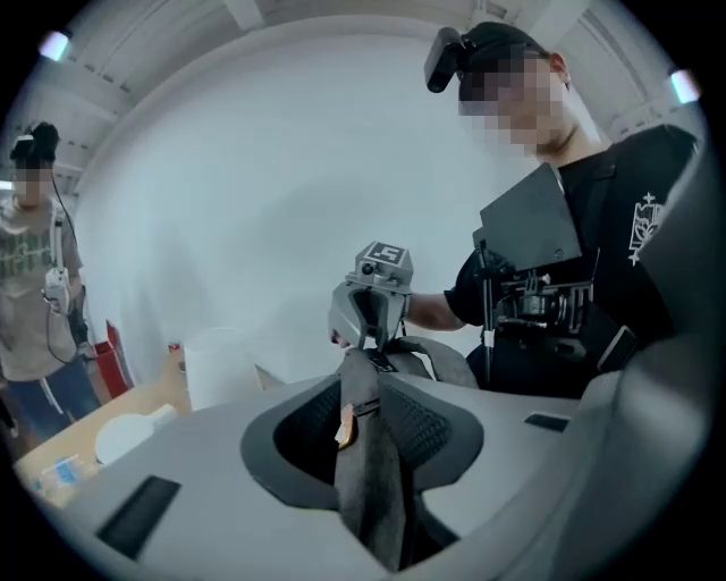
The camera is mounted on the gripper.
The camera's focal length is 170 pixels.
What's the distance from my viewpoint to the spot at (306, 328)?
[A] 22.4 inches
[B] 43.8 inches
[A] 22.4 inches
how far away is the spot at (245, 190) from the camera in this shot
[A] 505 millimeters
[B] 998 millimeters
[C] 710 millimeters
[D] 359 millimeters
[A] 505 millimeters
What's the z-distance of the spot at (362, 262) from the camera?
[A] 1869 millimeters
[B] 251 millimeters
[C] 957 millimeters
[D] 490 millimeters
[B] 251 millimeters
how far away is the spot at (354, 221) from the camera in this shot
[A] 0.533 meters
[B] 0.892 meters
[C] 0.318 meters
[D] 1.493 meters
[A] 0.533 meters
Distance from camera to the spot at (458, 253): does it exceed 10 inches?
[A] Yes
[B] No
[A] Yes
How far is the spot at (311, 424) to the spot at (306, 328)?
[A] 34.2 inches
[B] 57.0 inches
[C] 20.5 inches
[C] 20.5 inches
